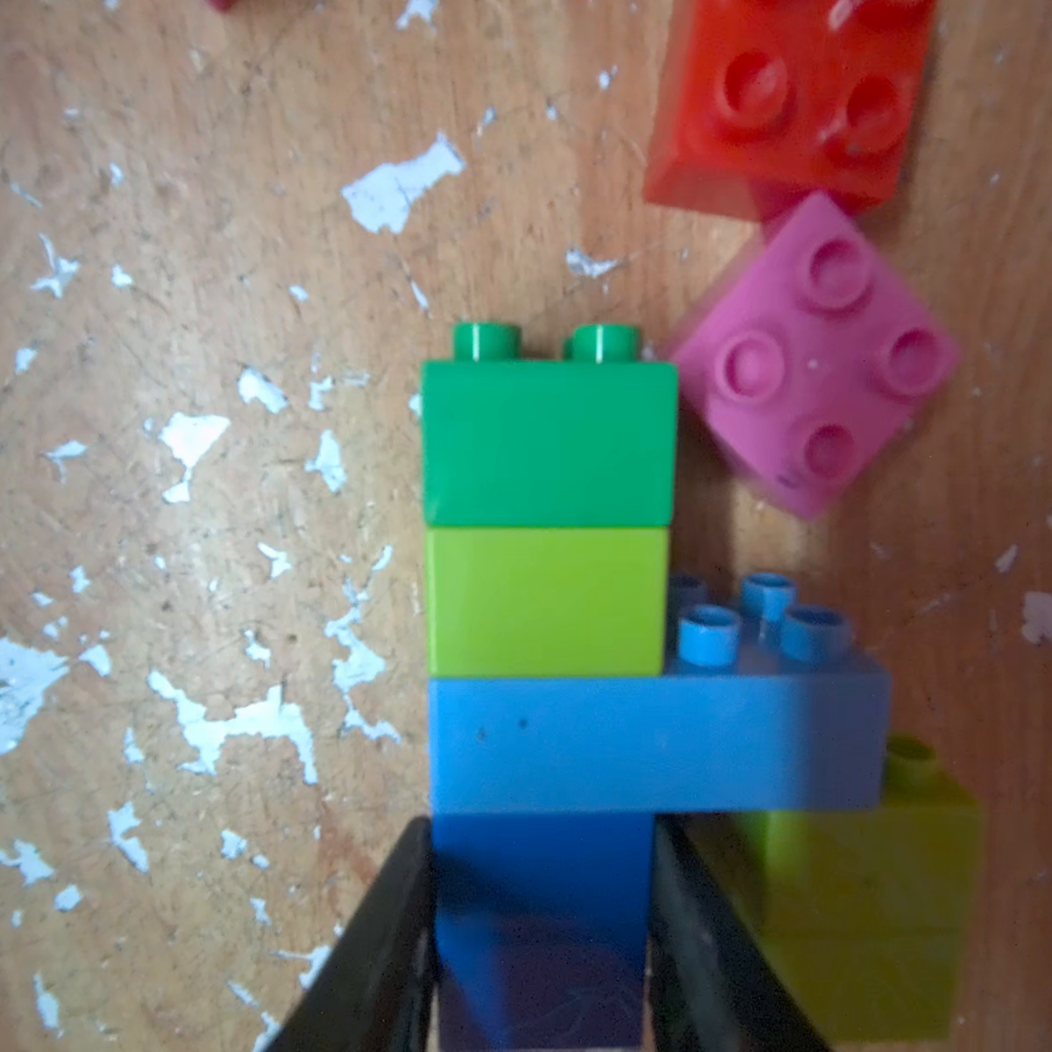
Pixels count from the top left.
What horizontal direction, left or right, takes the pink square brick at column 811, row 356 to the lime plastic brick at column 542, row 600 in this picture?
Left.
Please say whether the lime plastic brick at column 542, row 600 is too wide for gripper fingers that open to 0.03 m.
No.
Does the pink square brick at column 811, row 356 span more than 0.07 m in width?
No.
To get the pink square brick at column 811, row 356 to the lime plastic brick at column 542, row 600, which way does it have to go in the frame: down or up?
Down.
